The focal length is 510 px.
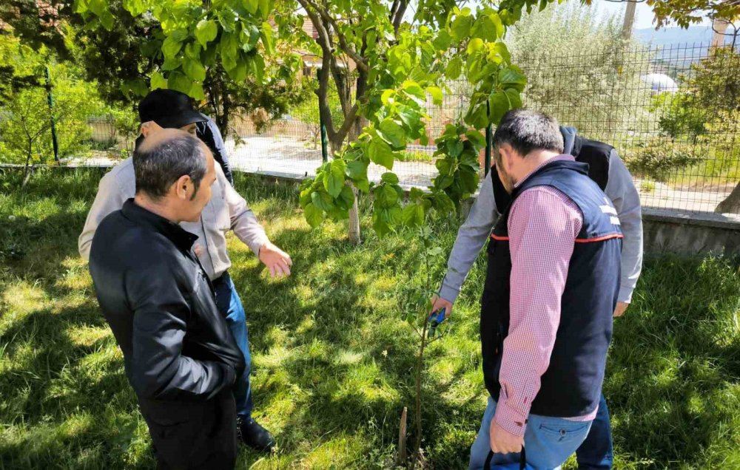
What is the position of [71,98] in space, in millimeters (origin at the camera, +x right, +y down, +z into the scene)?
(-4423, -2023, 7516)

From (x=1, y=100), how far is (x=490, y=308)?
7389mm

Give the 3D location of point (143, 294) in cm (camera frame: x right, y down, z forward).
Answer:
(-66, 17, 149)

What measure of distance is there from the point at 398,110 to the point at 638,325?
266 cm

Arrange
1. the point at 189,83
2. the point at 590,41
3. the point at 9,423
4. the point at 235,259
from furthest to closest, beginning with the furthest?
the point at 590,41
the point at 235,259
the point at 9,423
the point at 189,83

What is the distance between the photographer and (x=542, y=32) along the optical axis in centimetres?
1107

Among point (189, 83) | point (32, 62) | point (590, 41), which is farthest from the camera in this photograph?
point (590, 41)

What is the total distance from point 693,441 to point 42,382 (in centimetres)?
391

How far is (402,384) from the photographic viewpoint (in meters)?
3.29

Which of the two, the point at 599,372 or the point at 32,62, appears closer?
the point at 599,372

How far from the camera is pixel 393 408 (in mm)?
3055

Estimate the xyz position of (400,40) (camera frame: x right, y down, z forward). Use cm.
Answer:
(20, -128, 333)

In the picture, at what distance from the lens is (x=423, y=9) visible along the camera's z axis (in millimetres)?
3725

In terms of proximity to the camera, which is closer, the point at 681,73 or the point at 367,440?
the point at 367,440

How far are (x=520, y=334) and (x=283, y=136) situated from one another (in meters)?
8.68

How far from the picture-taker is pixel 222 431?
71.9 inches

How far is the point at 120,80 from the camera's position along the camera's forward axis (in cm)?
612

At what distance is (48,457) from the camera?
106 inches

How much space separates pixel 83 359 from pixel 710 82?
621 centimetres

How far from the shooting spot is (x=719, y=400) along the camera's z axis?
2938 millimetres

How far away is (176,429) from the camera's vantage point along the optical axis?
170 centimetres

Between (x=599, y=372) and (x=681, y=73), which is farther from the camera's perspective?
(x=681, y=73)

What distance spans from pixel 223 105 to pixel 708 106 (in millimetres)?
5873
